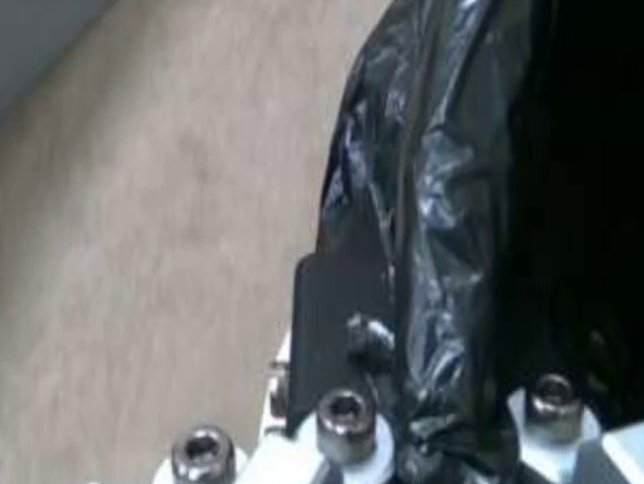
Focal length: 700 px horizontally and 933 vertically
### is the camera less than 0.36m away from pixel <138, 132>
No

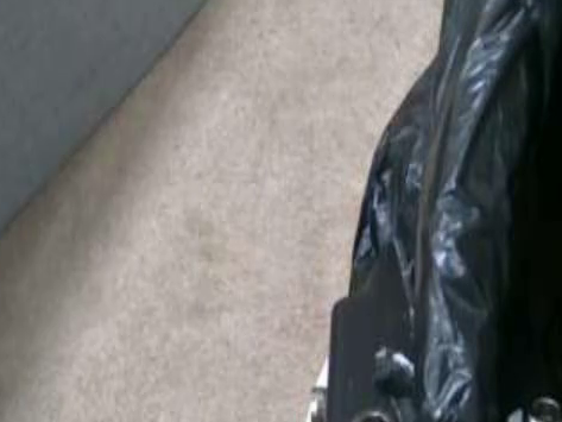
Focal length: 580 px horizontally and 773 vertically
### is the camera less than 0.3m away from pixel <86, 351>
No

